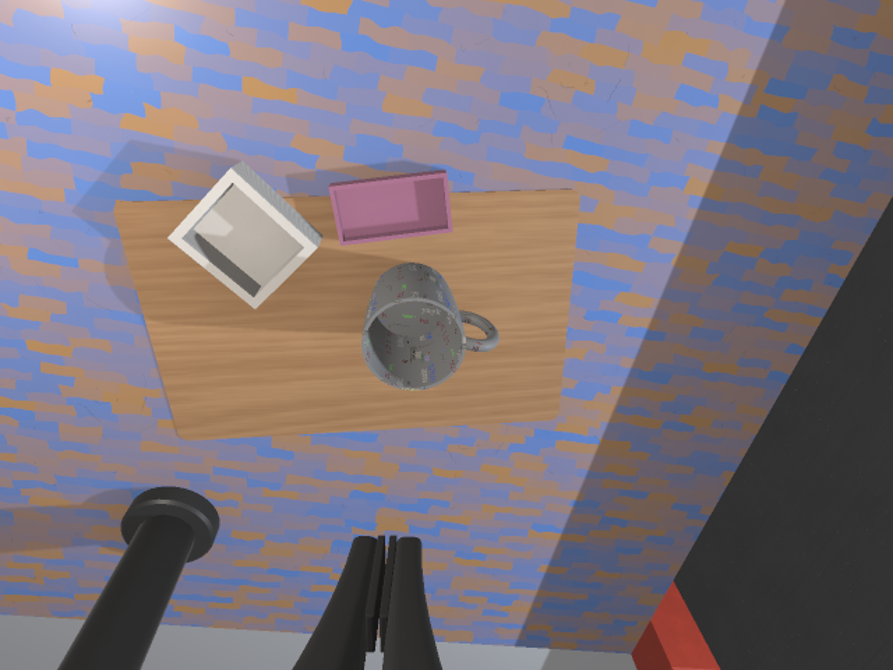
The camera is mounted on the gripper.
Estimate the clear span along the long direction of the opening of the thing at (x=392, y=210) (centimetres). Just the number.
8.4
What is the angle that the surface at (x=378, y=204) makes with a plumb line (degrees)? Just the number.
90
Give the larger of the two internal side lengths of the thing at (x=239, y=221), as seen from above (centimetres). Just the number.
6.6
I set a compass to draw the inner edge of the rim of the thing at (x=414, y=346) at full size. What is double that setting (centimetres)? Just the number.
7.1
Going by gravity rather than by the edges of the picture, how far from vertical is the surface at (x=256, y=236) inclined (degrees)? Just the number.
90
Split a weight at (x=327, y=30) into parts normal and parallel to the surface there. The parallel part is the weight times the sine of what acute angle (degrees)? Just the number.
0
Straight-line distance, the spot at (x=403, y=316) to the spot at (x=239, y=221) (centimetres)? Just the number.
15.2
